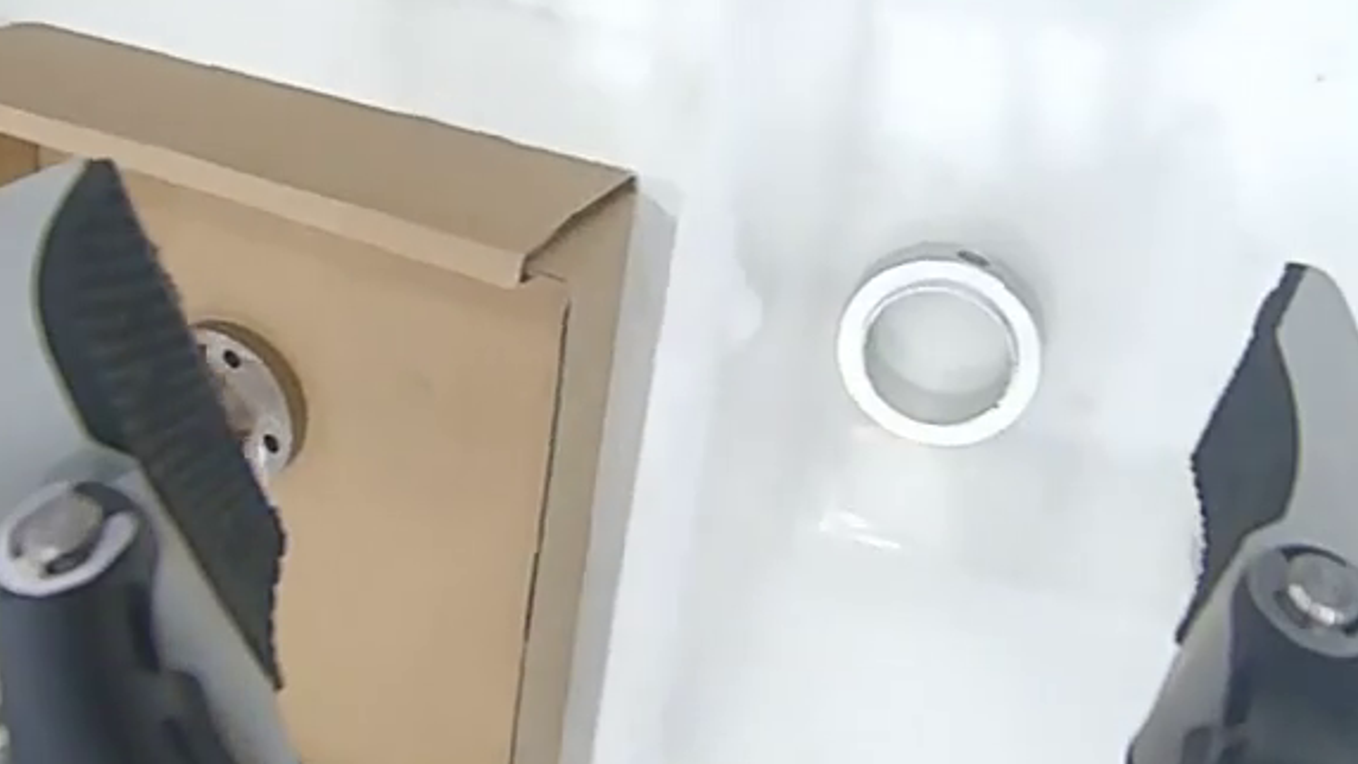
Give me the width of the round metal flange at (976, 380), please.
4.9 centimeters
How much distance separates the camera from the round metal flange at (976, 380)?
29.0 centimeters
